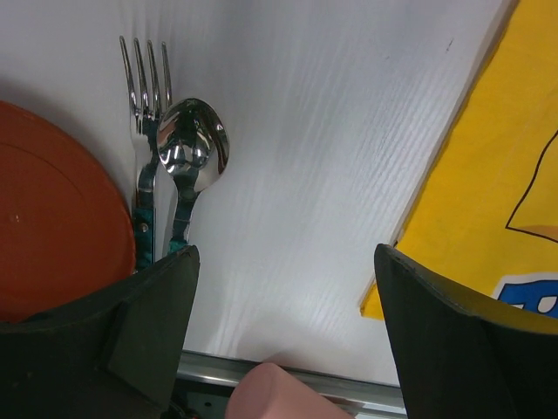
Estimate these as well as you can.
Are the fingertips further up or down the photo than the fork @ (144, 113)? Down
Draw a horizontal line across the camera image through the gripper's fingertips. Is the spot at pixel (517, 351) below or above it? Below
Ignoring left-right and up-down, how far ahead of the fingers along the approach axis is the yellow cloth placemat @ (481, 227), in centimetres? Around 6 cm
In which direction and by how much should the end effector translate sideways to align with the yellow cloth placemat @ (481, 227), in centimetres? Right by 14 cm
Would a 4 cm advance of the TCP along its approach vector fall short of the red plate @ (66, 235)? Yes
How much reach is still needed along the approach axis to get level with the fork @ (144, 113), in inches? Around 3 in
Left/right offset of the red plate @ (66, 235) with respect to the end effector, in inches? Left by 6 in
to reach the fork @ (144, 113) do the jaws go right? No
